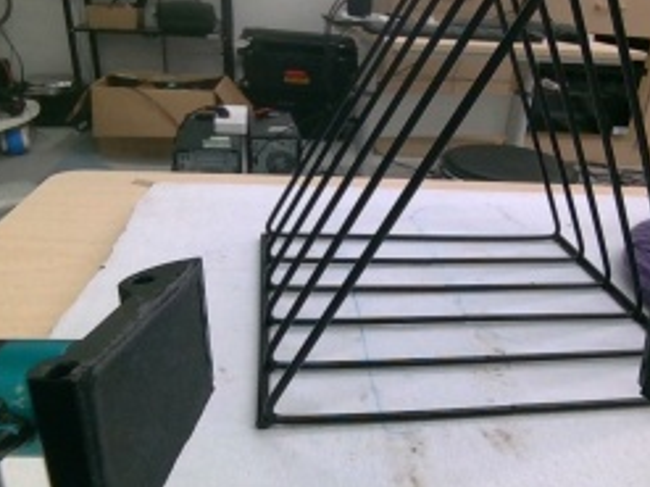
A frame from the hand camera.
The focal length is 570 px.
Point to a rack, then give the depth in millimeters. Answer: <446, 251>, 344 millimeters
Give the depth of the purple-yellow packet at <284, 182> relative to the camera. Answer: not visible
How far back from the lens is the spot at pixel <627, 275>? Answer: 326 millimeters
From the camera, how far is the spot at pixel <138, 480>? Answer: 76 millimeters
